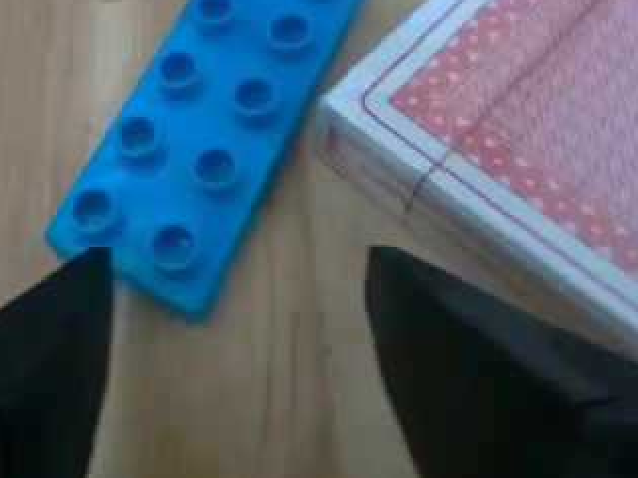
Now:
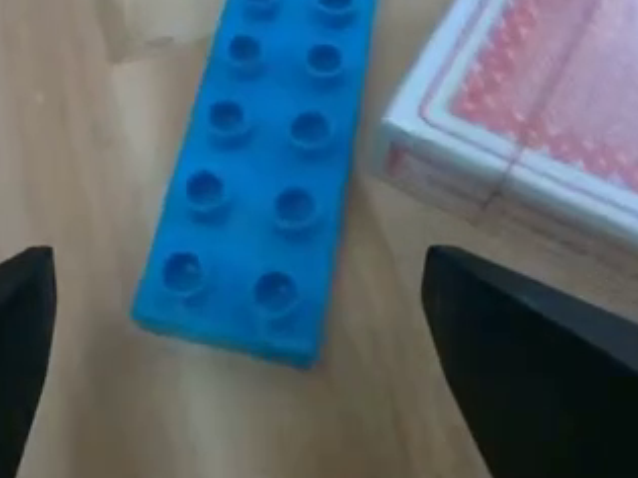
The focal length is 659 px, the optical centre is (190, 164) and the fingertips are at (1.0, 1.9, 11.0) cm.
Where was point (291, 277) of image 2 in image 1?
[193, 233]
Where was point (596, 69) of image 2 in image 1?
[555, 87]
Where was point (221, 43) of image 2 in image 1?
out of view
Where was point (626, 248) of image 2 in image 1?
[529, 275]
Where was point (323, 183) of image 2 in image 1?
[251, 150]
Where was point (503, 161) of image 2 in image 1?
[428, 162]
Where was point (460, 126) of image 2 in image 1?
[397, 120]
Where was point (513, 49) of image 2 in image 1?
[476, 52]
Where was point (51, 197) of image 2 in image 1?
[10, 117]
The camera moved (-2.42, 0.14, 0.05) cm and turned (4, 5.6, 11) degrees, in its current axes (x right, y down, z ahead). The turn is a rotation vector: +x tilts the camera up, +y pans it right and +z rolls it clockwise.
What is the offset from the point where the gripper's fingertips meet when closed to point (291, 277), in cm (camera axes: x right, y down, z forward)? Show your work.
In image 1: (193, 233)
Lens distortion: small
Corrected for the turn = (193, 233) rotated by (-4, -5.6, -11) degrees = (146, 284)
Parallax in x = 146 − 291 = -145 px
Pixels from centre = 146 − 190 = -44 px
Depth = (focal length × move right − pixels from centre × move ahead) / parallax = (659 × (-2.42) − (-44) × 0.05) / (-145) = (-1594.78 − (-2.2)) / (-145) = -1592.58 / (-145) = 11.0 cm
Right of the camera = (x − centre x) × depth / focal length = (291 − 190) × 11.0 / 659 = 1.7 cm
Down from the camera = (y − centre y) × depth / focal length = (277 − 164) × 11.0 / 659 = 1.9 cm
Offset = (right, down, depth) − fingertips = (1.7, 1.9, 11.0) − (1.0, 1.9, 11.0) = (0.7, 0.0, 0.0) cm
Between the fingers? yes
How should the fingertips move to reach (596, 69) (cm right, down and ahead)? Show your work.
In image 1: (555, 87)
Lens distortion: small
Corrected for the turn = (555, 87) rotated by (-4, -5.6, -11) degrees = (457, 77)
Parallax in x = 457 − 596 = -139 px
Pixels from centre = 457 − 190 = 267 px
Depth = (focal length × move right − pixels from centre × move ahead) / parallax = (659 × (-2.42) − 267 × 0.05) / (-139) = (-1594.78 − 13.35) / (-139) = -1608.13 / (-139) = 11.6 cm
Right of the camera = (x − centre x) × depth / focal length = (596 − 190) × 11.6 / 659 = 7.1 cm
Down from the camera = (y − centre y) × depth / focal length = (69 − 164) × 11.6 / 659 = -1.7 cm
Offset = (right, down, depth) − fingertips = (7.1, -1.7, 11.6) − (1.0, 1.9, 11.0) = (6.1, -3.6, 0.6) cm
Between the fingers? no
